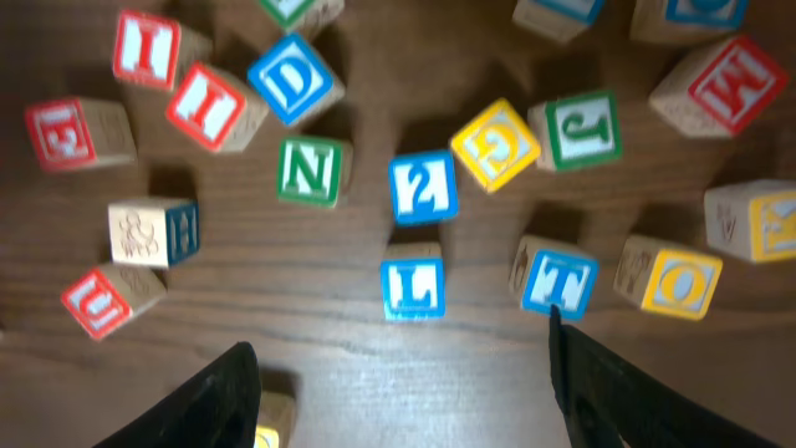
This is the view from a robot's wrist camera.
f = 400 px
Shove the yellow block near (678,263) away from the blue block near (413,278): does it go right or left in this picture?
right
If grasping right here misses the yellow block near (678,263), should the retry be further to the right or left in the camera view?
right
